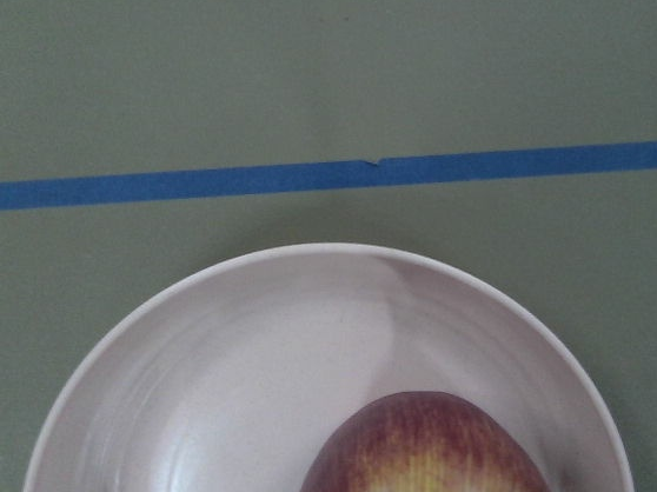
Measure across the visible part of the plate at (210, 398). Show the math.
Physical span ≈ 16.0 cm
Opposite edges: (74, 372), (584, 372)
Apparent span = 584 − 74 = 510 px
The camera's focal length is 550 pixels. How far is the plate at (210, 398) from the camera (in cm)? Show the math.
Distance from the camera = focal length × physical span ÷ apparent span = 550 × 16.0 ÷ 510 = 17.3 cm
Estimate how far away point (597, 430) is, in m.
0.176
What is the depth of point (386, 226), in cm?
19.7
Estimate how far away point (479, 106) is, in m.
0.195
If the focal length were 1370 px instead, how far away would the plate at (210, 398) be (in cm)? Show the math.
Distance from the camera = focal length × physical span ÷ apparent span = 1370 × 16.0 ÷ 510 = 43.0 cm
